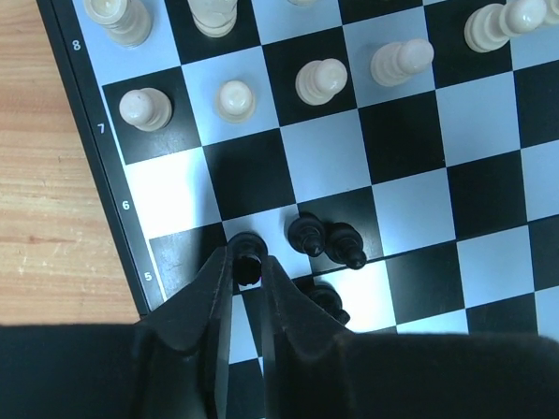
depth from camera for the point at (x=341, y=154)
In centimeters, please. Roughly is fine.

16 cm.

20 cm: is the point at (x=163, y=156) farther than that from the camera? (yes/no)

No.

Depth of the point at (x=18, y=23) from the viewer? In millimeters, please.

156 mm.

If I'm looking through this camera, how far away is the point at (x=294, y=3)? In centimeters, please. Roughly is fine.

15 cm.

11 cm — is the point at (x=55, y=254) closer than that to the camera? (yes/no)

No.

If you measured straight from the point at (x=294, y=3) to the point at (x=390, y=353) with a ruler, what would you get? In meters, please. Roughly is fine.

0.15 m.

